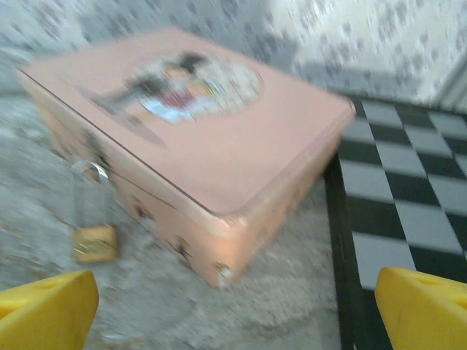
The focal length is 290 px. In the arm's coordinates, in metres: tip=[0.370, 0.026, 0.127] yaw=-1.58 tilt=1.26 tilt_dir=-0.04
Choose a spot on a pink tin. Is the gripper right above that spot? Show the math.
Pink tin: pixel (219, 138)
Where the gripper would land: (231, 318)
Gap right in the picture ~ -0.008 m
Gap up in the picture ~ 0.116 m
Picture right, in the arm's axes = (cos(yaw), sin(yaw)) = (cos(-1.58), sin(-1.58)) = (-0.009, -1.000)
Picture up, in the arm's axes = (-sin(yaw), cos(yaw)) = (1.000, -0.009)
Move = gap right * picture right + gap up * picture up = -0.008 * (-0.009, -1.000) + 0.116 * (1.000, -0.009) = (0.116, 0.007) m
Target = tip + move = (0.370, 0.026) + (0.116, 0.007) = (0.486, 0.033) m
Distance to move = sqrt(0.116**2 + 0.007**2) = 0.116 m
Lined up (within 0.02 m)? 0.116 >= 0.02, so no
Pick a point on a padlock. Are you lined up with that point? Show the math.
Padlock: pixel (93, 237)
Where the gripper would land: (231, 318)
Gap right in the picture ~ -0.096 m
Gap up in the picture ~ 0.076 m
Picture right, in the arm's axes = (cos(yaw), sin(yaw)) = (cos(-1.58), sin(-1.58)) = (-0.009, -1.000)
Picture up, in the arm's axes = (-sin(yaw), cos(yaw)) = (1.000, -0.009)
Move = gap right * picture right + gap up * picture up = -0.096 * (-0.009, -1.000) + 0.076 * (1.000, -0.009) = (0.077, 0.095) m
Target = tip + move = (0.370, 0.026) + (0.077, 0.095) = (0.447, 0.121) m
Distance to move = sqrt(0.077**2 + 0.095**2) = 0.122 m
Lined up (within 0.02 m)? 0.122 >= 0.02, so no
